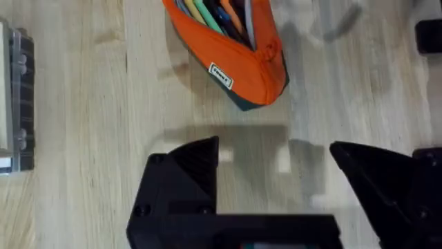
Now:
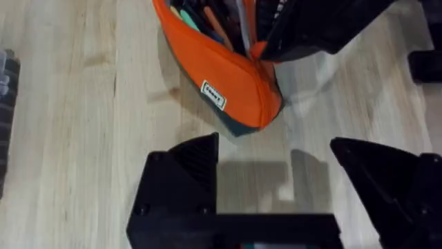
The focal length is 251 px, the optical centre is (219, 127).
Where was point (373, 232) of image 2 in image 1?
hidden
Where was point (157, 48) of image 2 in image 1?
[165, 23]
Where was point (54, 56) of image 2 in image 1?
[65, 33]
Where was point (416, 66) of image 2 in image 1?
[422, 36]
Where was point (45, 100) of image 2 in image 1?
[61, 78]
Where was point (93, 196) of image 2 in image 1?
[115, 166]
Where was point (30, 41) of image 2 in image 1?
[40, 18]
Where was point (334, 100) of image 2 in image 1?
[339, 72]
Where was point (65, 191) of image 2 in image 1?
[89, 162]
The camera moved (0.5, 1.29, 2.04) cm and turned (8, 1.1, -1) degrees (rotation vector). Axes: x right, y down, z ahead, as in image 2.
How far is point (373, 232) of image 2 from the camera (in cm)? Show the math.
In image 1: hidden, so can't triangulate
Estimated depth ≈ 30.0 cm
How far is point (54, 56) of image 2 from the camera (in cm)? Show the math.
In image 1: (65, 33)
Lens distortion: small
Corrected for the turn = (65, 33) rotated by (-8, -1.1, 1) degrees = (66, 68)
Parallax in x = 66 − 54 = 12 px
Pixels from centre = 66 − 219 = -153 px
Depth = (focal length × move right − pixels from centre × move ahead) ÷ parallax = (251 × 0.5 − (-153) × 2.04) ÷ 12 = (125.5 − (-312.12)) ÷ 12 = 437.62 ÷ 12 = 36.5 cm
